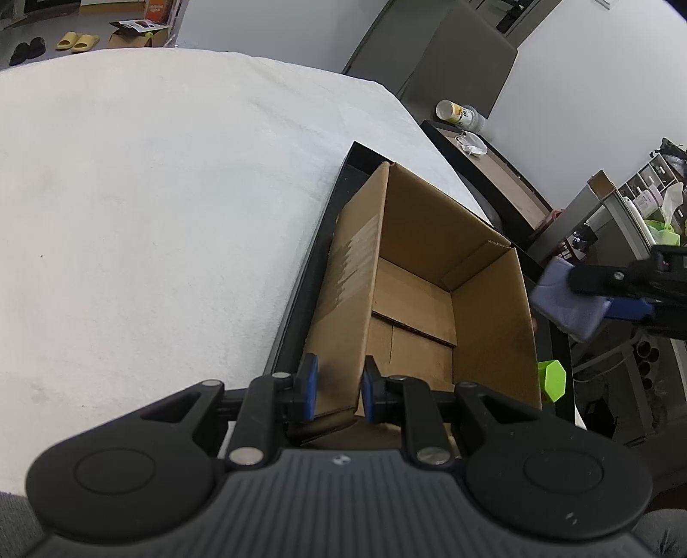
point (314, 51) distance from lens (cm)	131.8
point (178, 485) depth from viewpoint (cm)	4.6
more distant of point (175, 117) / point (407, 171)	point (175, 117)
